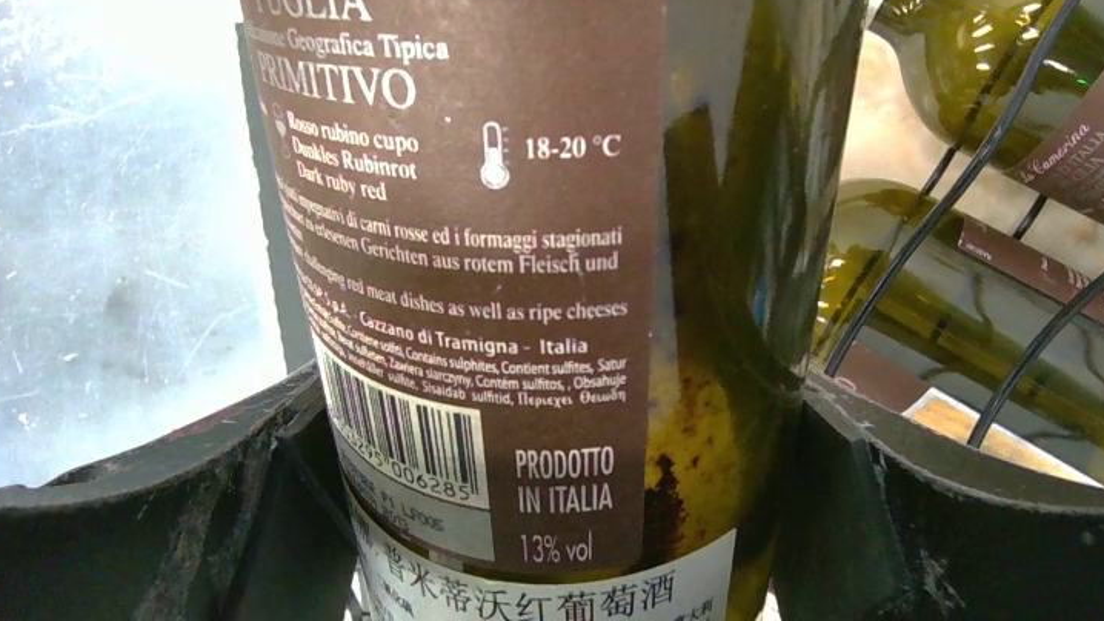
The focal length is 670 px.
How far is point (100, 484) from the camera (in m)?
0.06
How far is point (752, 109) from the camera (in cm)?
6.3
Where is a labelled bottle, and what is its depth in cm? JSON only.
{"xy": [964, 5], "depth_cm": 20.4}
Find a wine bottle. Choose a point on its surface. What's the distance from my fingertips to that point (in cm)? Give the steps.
Where the fingertips would meet: at (565, 348), depth ≈ 14.9 cm
Wine bottle: at (543, 71), depth ≈ 5.6 cm
Ahead = object depth − fingertip depth = 5.6 − 14.9 = -9.3 cm
Right of the fingertips ≈ 0.1 cm
Down from the fingertips ≈ -3.6 cm
Distance = √(ahead² + right² + down²) = √((-9.3)² + 0.1² + (-3.6)²) = 10.0 cm
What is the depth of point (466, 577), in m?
0.08
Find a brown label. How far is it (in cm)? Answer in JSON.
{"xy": [454, 5], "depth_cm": 5.4}
